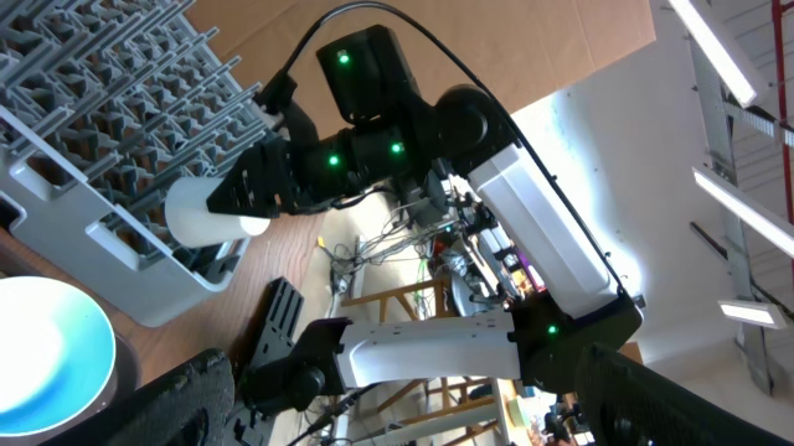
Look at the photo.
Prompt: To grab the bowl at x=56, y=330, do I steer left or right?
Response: Left

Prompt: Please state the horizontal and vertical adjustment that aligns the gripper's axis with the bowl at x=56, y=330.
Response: Left by 30.7 cm, down by 17.0 cm

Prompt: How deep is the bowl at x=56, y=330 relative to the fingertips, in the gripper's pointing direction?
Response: 20.6 cm

